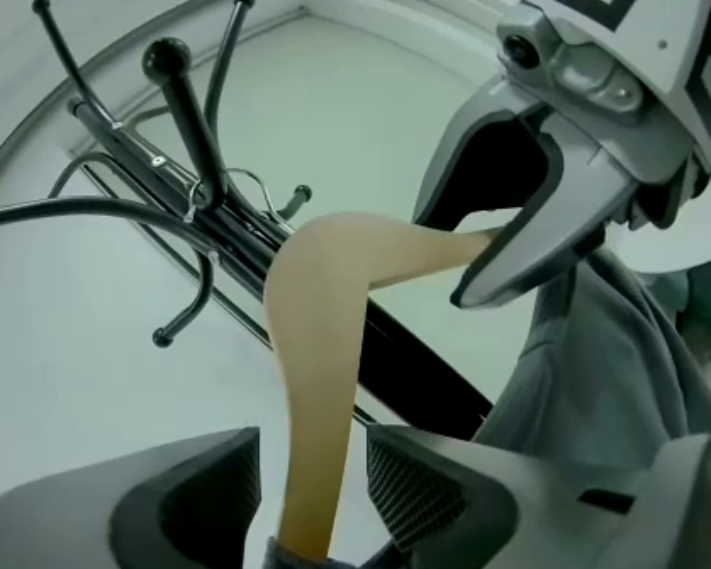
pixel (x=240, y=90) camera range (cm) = 89
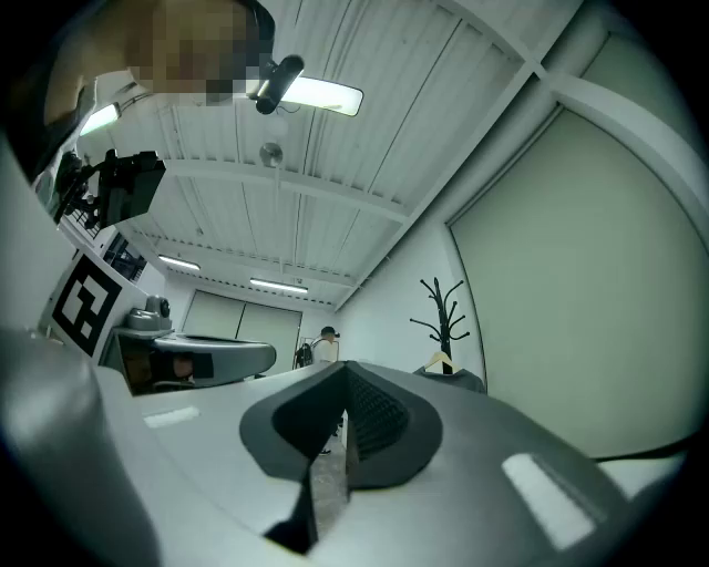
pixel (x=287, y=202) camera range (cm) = 187
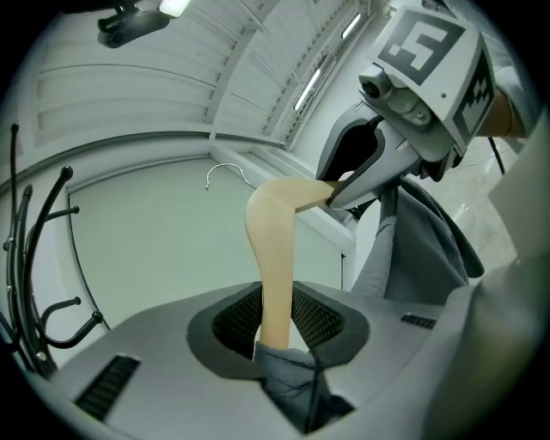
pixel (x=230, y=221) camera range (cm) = 94
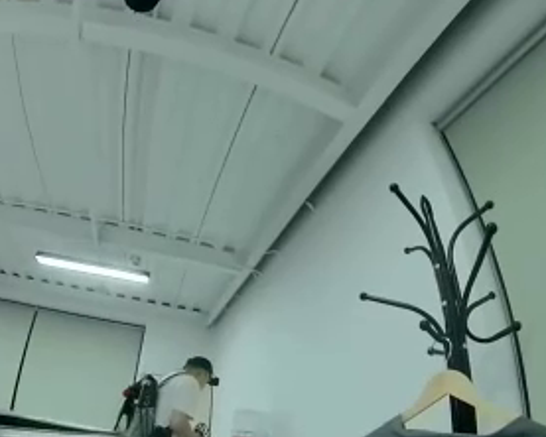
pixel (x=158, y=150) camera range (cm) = 213
